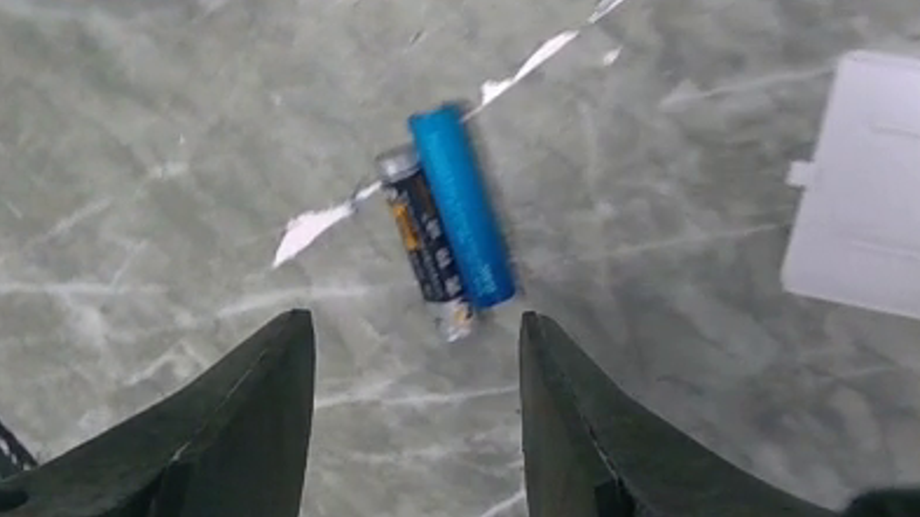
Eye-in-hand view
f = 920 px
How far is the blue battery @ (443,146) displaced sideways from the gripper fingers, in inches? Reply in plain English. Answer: Looks like 0.2 inches right.
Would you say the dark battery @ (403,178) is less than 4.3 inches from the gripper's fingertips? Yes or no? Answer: Yes.
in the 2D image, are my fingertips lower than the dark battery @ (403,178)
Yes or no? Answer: Yes.
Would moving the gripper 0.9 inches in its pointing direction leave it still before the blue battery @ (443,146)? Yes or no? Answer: Yes.
